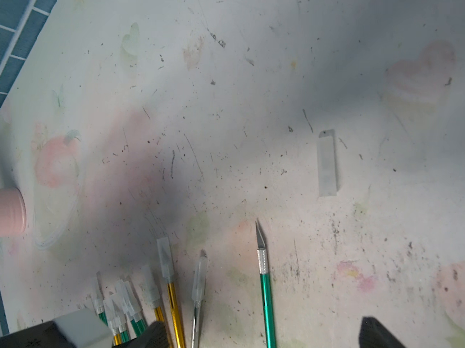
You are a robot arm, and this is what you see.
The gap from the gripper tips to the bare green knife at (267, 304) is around 129 mm.
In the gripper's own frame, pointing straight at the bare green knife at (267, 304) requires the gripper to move down.
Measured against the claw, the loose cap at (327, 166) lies right.
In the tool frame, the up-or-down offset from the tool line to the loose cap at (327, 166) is 23 mm up.
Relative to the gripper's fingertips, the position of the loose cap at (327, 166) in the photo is higher.
